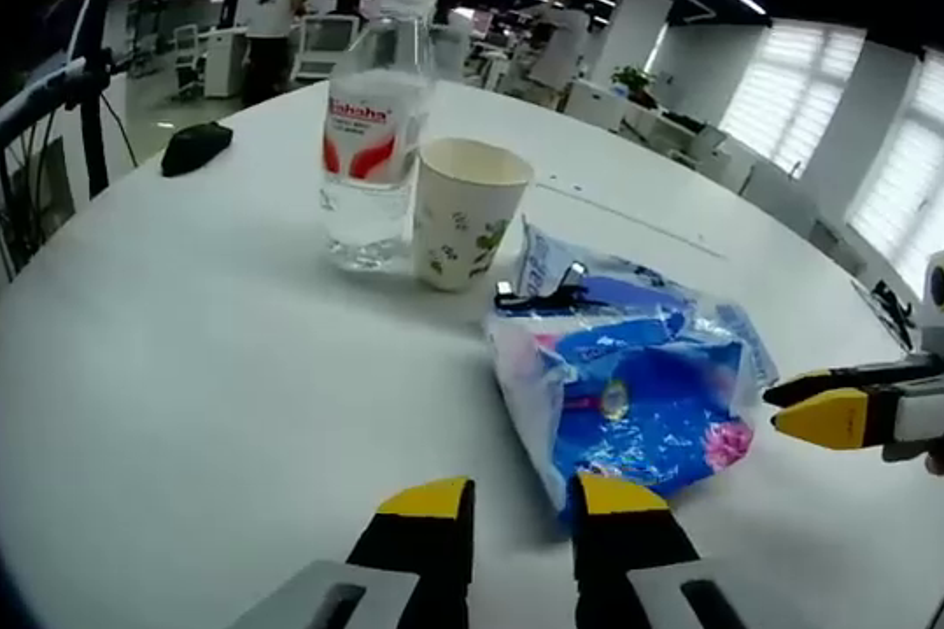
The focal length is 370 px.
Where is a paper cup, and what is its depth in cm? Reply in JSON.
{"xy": [463, 211], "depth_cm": 18.4}
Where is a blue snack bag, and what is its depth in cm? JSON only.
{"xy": [629, 403], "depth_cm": 16.8}
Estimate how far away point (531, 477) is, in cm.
15.9
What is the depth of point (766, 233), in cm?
73.7
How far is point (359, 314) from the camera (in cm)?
19.6
